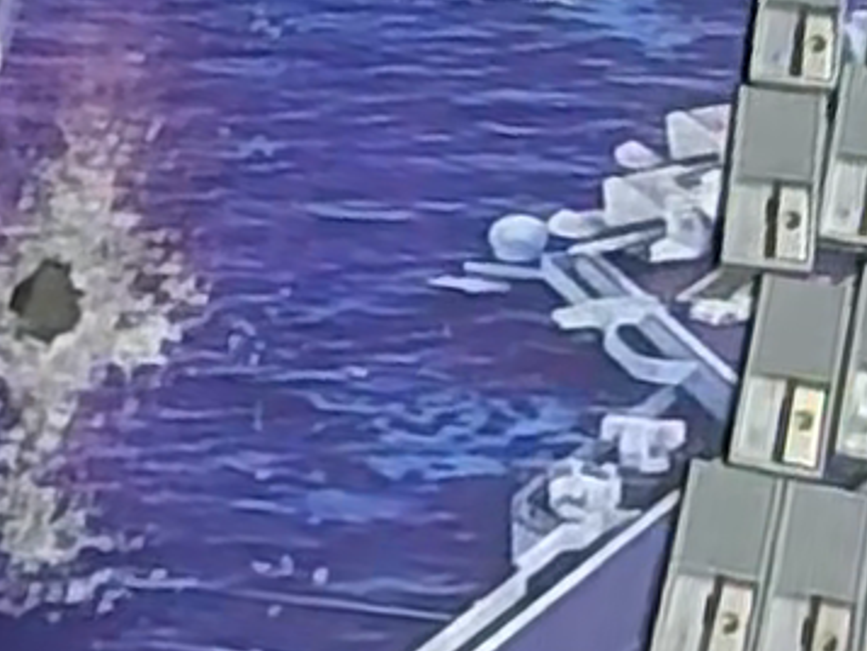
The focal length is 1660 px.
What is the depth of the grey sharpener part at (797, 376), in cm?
23.2
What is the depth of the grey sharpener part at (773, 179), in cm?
24.2
